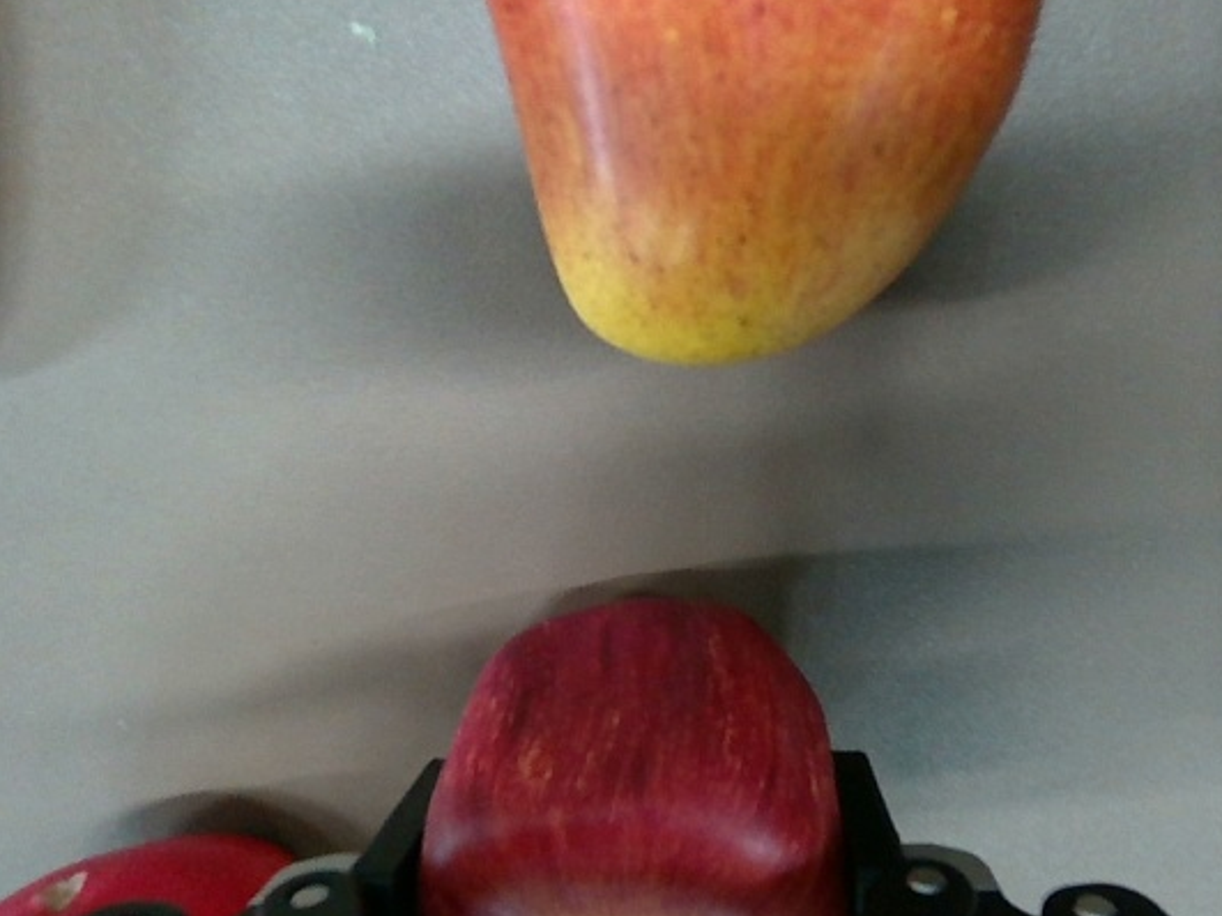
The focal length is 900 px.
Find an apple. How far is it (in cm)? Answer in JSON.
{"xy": [634, 818], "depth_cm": 11.4}
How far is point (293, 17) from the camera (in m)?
0.13
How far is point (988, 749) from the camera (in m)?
0.18
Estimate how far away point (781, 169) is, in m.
0.09
